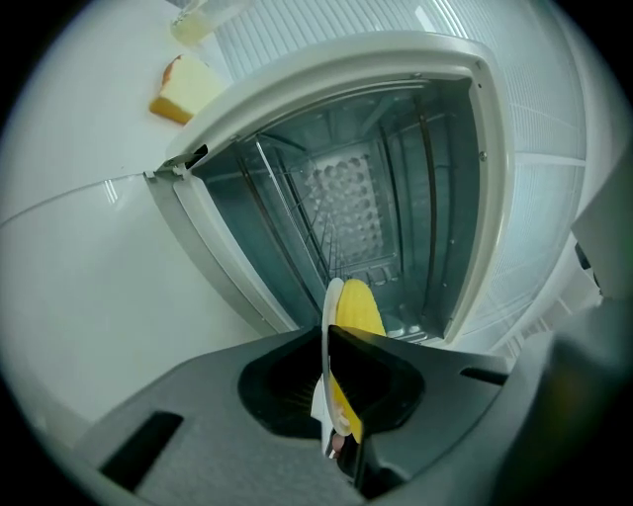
The difference in camera distance, the spot at pixel (320, 194) minus the spot at pixel (203, 259), is 20.2 cm.
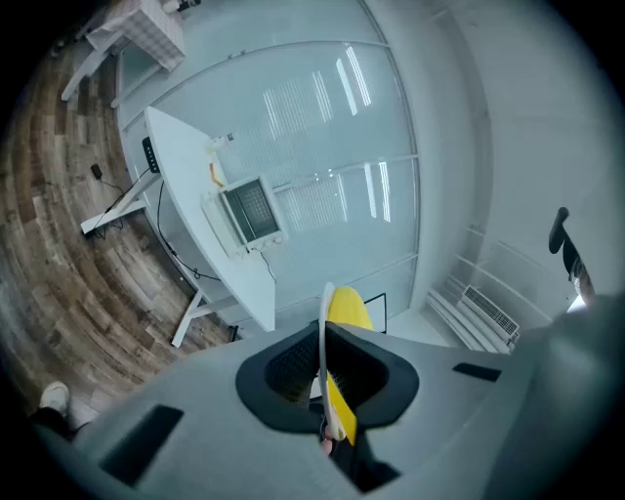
The difference in camera distance, the spot at pixel (219, 283) minus the plate at pixel (322, 337), is 114.8 cm.
